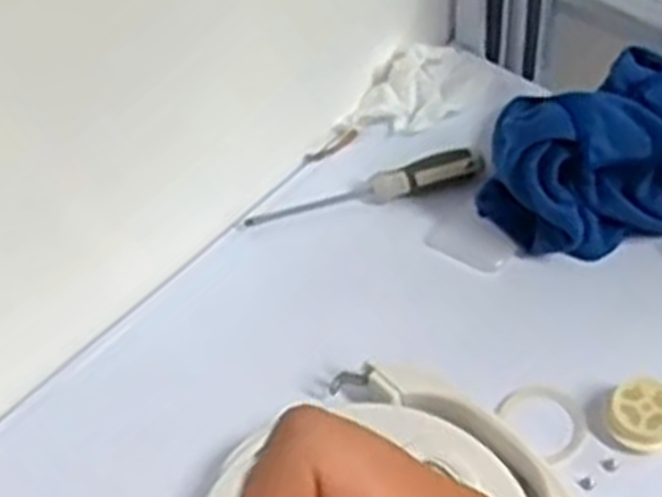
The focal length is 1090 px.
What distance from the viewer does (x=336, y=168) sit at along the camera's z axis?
88.6 cm

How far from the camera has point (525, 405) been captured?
0.732 meters

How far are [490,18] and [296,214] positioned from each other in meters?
0.260

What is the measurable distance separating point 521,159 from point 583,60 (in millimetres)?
278

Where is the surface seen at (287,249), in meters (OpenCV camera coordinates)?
(-0.033, 0.000, 0.833)

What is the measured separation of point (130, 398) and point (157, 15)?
296 millimetres

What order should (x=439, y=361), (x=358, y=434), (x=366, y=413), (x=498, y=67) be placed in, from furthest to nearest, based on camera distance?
(x=498, y=67) → (x=439, y=361) → (x=366, y=413) → (x=358, y=434)

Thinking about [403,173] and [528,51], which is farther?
[528,51]

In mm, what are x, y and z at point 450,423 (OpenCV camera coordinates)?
(76, 111, 692)

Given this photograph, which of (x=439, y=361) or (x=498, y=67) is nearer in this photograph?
(x=439, y=361)

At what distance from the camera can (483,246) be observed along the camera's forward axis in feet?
2.669

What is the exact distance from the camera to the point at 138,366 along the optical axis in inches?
31.35

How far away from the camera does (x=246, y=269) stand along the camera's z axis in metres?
0.829

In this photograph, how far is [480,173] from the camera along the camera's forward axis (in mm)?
845

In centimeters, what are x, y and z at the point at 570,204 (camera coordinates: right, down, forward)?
(16.8, -3.1, 76.4)

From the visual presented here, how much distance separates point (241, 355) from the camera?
80.3 cm

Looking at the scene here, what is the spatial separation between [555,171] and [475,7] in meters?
0.238

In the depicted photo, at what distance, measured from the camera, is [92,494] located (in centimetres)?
74.0

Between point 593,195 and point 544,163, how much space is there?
0.193 feet

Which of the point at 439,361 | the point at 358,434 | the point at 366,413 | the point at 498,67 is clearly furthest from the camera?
the point at 498,67

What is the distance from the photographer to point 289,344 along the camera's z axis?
80.7 centimetres

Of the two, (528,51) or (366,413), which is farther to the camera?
(528,51)

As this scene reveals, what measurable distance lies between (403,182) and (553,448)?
23.6 cm
